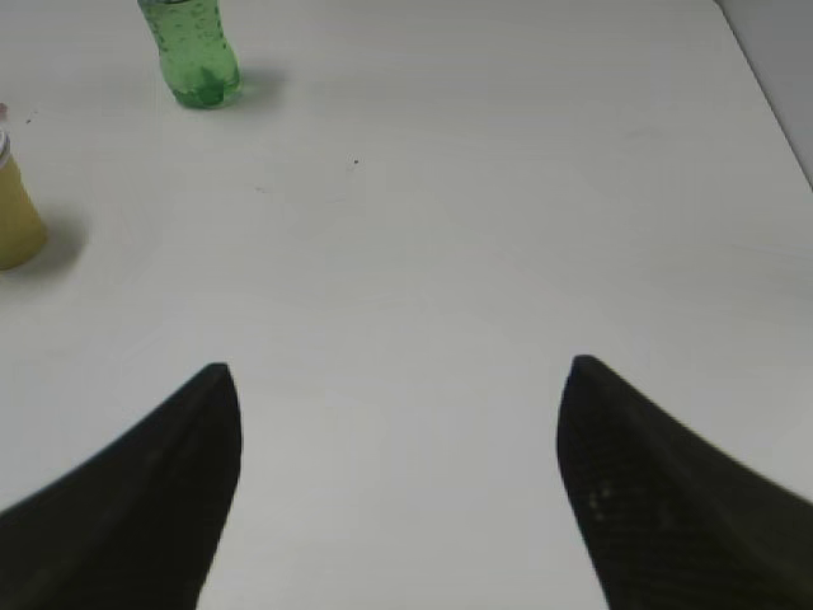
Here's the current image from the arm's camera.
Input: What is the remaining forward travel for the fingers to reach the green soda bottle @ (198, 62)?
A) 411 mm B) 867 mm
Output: A
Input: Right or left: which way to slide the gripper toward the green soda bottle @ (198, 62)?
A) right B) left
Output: B
